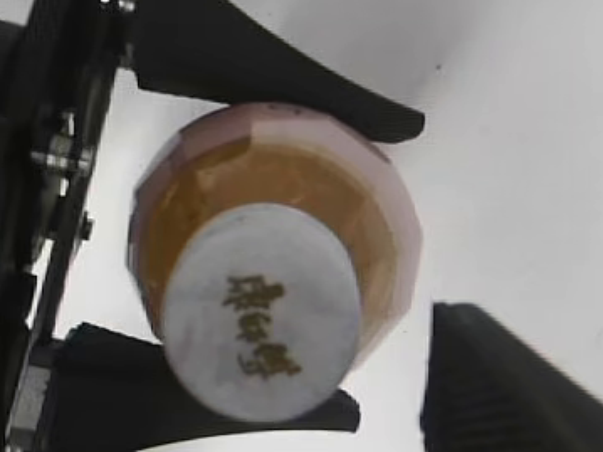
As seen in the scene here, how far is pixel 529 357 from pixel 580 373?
0.27 meters

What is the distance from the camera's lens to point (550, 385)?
0.10m

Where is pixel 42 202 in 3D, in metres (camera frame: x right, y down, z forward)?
(-0.054, -0.005, 0.169)

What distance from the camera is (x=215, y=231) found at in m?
0.12

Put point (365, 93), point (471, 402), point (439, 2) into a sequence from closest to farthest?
point (471, 402) < point (365, 93) < point (439, 2)

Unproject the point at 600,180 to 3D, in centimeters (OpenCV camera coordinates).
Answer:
(11.5, -1.8, 33.2)

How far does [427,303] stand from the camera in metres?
0.34

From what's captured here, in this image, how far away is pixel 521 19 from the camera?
320 mm

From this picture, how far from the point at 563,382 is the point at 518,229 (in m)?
0.25

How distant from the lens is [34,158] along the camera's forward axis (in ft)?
0.52

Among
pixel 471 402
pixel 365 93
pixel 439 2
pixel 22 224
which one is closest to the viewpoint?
pixel 471 402

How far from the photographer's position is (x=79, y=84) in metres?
0.18

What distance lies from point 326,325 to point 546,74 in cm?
23.4

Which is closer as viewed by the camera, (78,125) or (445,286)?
(78,125)

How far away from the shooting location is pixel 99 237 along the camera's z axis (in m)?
0.34

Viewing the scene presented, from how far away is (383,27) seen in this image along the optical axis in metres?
0.32

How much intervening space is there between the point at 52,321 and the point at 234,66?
0.07 metres

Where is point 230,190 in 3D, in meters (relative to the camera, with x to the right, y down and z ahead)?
(-0.014, -0.007, 0.160)

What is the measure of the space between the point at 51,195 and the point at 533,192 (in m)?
0.22

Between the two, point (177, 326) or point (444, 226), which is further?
point (444, 226)

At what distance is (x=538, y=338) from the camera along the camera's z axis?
34.7 centimetres

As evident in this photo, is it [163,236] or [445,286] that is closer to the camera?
[163,236]

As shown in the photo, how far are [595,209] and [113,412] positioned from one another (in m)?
0.23
